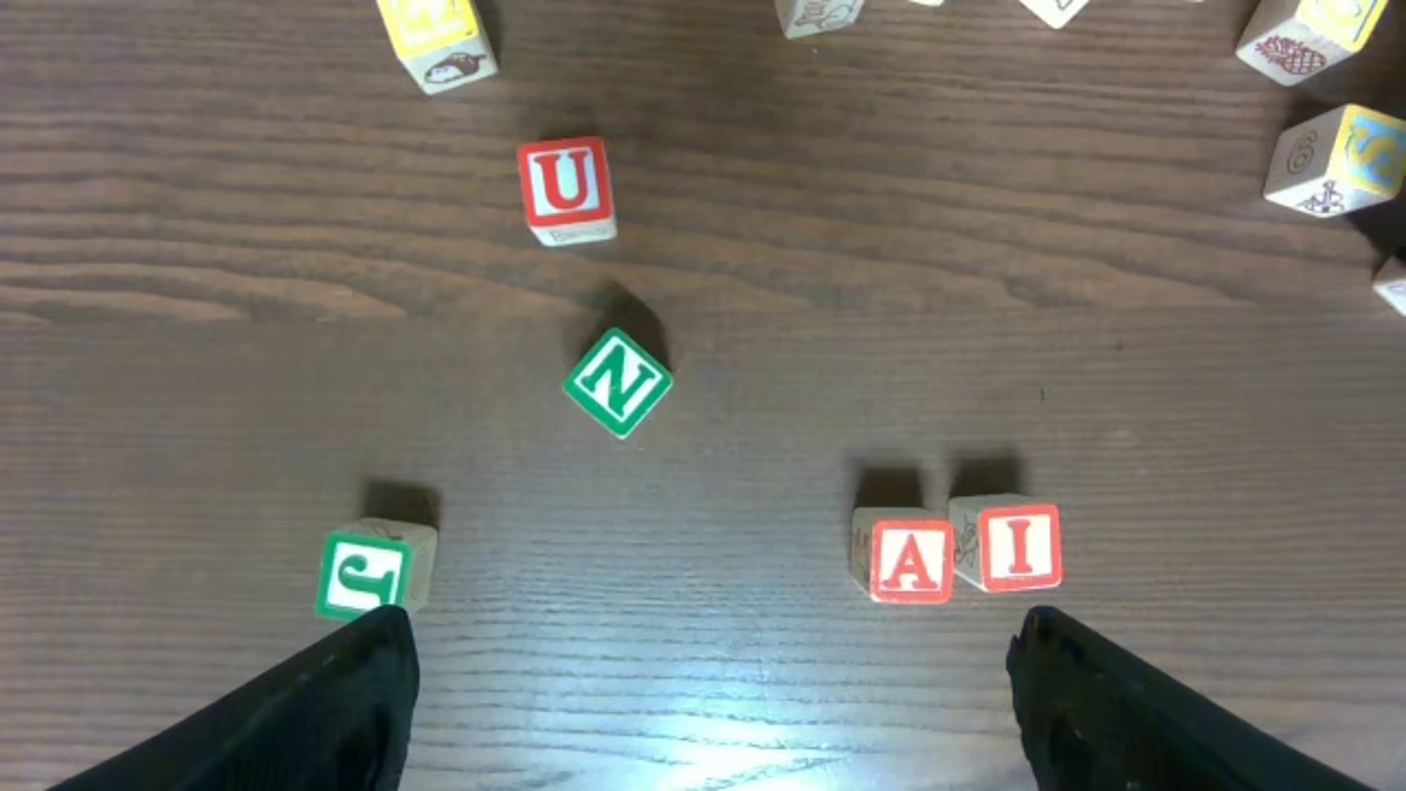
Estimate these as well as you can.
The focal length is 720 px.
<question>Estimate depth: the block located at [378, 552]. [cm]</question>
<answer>24.7</answer>
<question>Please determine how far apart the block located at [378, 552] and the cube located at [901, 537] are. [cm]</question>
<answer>18.4</answer>
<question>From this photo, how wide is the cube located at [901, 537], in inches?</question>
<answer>1.5</answer>
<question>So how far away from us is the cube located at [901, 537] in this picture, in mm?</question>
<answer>255</answer>
